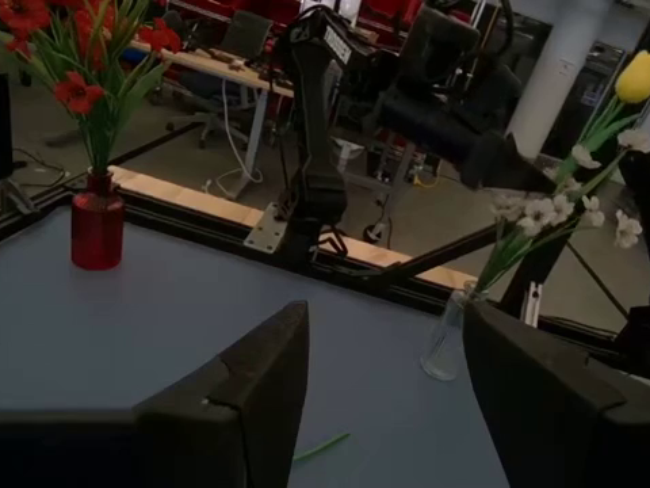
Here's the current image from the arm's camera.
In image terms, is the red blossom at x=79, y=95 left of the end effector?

Yes

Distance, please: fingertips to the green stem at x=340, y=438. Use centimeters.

Close to 38.5 cm.

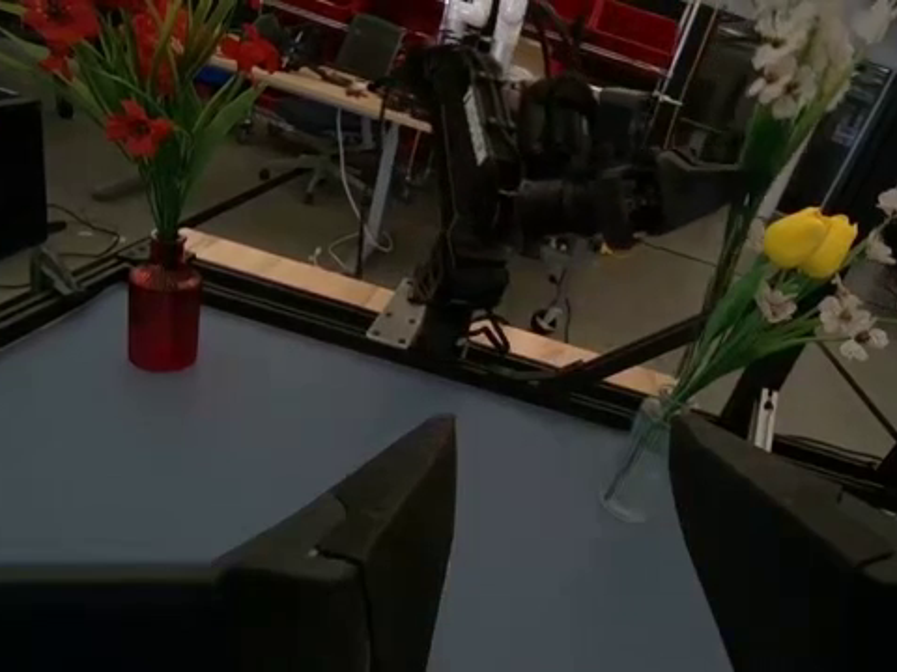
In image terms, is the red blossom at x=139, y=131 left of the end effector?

Yes

